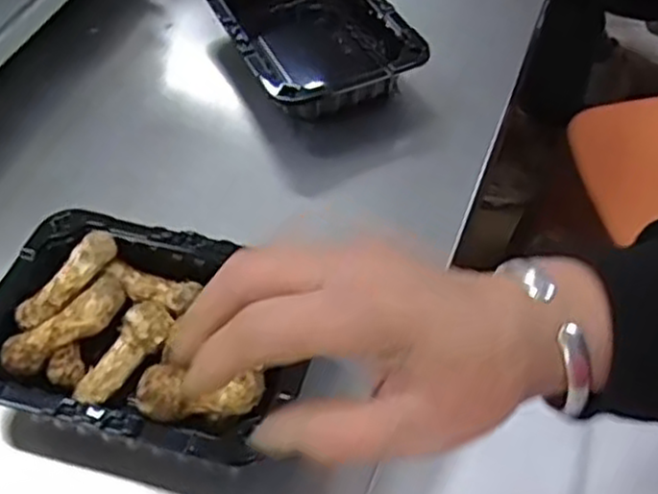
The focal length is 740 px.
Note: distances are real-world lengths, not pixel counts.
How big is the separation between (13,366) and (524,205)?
0.88 metres

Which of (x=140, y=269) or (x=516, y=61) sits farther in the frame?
(x=516, y=61)

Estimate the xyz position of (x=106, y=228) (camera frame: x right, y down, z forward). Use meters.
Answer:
(-0.135, -0.012, 0.460)

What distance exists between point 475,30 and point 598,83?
695 millimetres

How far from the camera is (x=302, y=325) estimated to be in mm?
256

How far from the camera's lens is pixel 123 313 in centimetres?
44.6

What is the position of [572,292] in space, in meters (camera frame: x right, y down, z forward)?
(0.095, 0.018, 0.286)

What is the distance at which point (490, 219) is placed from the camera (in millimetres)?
1149

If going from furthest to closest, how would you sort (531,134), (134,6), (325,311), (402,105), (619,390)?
(531,134), (134,6), (402,105), (619,390), (325,311)

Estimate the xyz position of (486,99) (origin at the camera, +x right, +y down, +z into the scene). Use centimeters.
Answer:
(12.5, -11.7, 57.9)

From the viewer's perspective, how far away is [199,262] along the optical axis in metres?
0.45

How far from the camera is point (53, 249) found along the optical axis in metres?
0.46

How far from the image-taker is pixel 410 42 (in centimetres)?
56.3

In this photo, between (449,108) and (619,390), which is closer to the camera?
(619,390)

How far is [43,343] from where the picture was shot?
1.378 feet

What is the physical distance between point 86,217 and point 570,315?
12.04 inches

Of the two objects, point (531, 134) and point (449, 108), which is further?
point (531, 134)

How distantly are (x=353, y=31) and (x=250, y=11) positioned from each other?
9.1cm

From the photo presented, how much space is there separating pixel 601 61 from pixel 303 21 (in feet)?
2.73

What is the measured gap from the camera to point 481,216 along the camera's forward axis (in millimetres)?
1155

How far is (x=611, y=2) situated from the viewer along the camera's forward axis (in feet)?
2.92

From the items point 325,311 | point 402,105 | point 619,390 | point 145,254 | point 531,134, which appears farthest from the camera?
point 531,134

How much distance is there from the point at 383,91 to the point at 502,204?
646 mm
